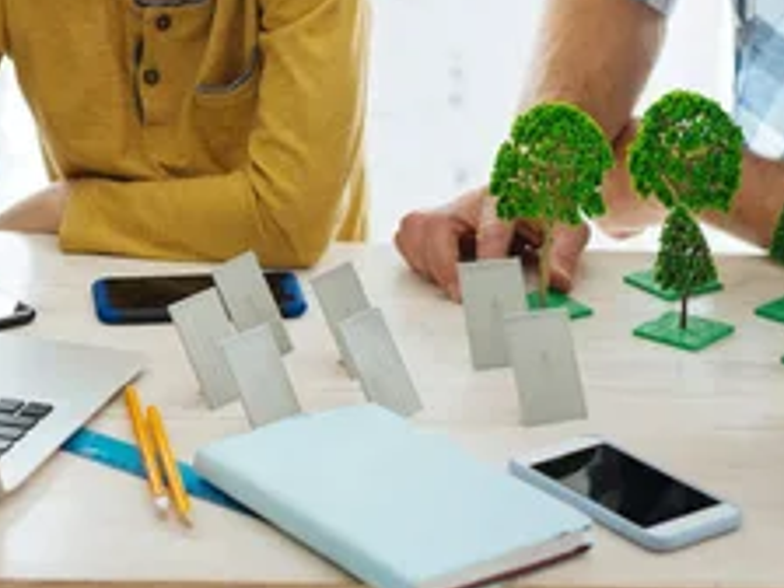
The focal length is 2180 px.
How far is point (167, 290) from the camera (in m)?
1.795
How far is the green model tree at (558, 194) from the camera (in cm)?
172.0
